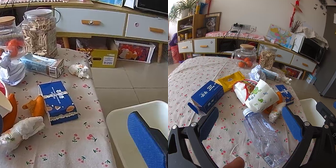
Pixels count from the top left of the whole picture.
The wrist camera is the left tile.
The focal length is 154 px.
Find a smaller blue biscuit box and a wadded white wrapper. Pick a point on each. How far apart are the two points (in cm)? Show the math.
Smaller blue biscuit box: pixel (58, 102), depth: about 30.8 cm
Wadded white wrapper: pixel (21, 133), depth: about 22.6 cm
Gap across the image: about 6.8 cm
Depth gap = 30.8 - 22.6 = 8.2 cm
Straight-line distance = sqrt(gap across the image^2 + depth gap^2) = sqrt(6.8^2 + 8.2^2) = 10.7 cm
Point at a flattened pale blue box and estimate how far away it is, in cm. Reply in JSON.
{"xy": [41, 64], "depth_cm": 39.9}
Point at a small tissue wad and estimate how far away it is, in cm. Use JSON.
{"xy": [78, 70], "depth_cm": 41.1}
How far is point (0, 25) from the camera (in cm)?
44.0
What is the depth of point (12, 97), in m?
0.277
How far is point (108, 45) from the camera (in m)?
1.199
